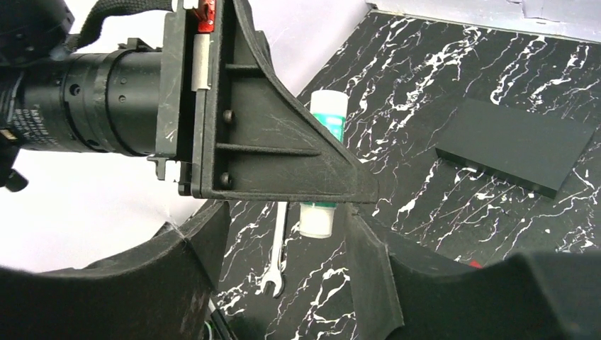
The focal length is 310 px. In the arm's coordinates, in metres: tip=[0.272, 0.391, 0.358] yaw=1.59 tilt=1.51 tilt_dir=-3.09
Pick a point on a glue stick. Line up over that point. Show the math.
Glue stick: pixel (328, 109)
Going straight down, the gripper lands at: (284, 209)
Offset right in the picture ≈ 0.031 m
Offset up in the picture ≈ 0.044 m
Picture right, in the arm's axes = (cos(yaw), sin(yaw)) = (cos(1.59), sin(1.59)) = (-0.019, 1.000)
Picture up, in the arm's axes = (-sin(yaw), cos(yaw)) = (-1.000, -0.019)
Move = offset right * picture right + offset up * picture up = 0.031 * (-0.019, 1.000) + 0.044 * (-1.000, -0.019) = (-0.045, 0.030) m
Goal = tip + move = (0.272, 0.391) + (-0.045, 0.030) = (0.227, 0.421) m
Distance to move = sqrt((-0.045)^2 + 0.030^2) = 0.054 m
Lined up before the move (within 0.02 m)? 0.054 >= 0.02, so no
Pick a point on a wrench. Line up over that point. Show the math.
Wrench: pixel (272, 276)
Going straight down, the gripper lands at: (284, 209)
Offset right in the picture ≈ -0.231 m
Offset up in the picture ≈ 0.092 m (measured parallel to the ground, though from here the point appears below the landing spot)
Picture right, in the arm's axes = (cos(yaw), sin(yaw)) = (cos(1.59), sin(1.59)) = (-0.019, 1.000)
Picture up, in the arm's axes = (-sin(yaw), cos(yaw)) = (-1.000, -0.019)
Move = offset right * picture right + offset up * picture up = -0.231 * (-0.019, 1.000) + 0.092 * (-1.000, -0.019) = (-0.088, -0.233) m
Goal = tip + move = (0.272, 0.391) + (-0.088, -0.233) = (0.184, 0.158) m
Distance to move = sqrt((-0.088)^2 + (-0.233)^2) = 0.249 m
Lined up before the move (within 0.02 m)? 0.249 >= 0.02, so no
